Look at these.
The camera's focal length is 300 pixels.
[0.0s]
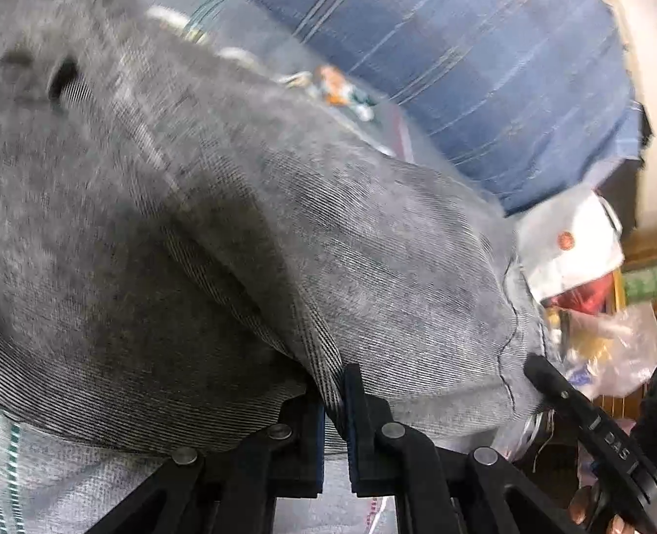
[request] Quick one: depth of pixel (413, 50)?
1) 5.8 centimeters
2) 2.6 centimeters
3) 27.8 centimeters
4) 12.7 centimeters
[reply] 3)
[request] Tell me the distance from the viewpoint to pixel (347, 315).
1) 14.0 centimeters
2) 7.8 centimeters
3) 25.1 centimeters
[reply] 1)
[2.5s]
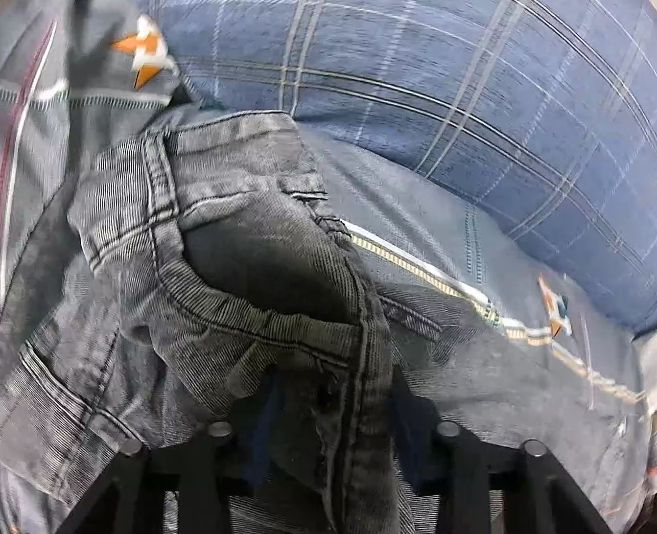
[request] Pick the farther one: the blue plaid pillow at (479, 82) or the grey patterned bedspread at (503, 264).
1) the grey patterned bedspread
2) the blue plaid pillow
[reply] 1)
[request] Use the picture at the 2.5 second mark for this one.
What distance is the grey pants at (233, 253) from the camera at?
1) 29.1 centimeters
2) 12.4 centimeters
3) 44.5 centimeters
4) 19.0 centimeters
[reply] 2)
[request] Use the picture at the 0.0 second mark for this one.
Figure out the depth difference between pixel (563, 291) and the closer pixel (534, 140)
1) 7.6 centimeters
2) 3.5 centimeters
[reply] 1)
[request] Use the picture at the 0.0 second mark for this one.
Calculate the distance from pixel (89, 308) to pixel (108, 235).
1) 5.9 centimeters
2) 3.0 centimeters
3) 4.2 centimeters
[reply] 2)
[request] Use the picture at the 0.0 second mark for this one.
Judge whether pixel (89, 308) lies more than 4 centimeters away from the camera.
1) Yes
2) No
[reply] 1)
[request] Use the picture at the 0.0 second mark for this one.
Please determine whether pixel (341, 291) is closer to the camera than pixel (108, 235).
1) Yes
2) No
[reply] 2)
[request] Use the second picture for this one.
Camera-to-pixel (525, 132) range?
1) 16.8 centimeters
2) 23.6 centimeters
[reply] 2)
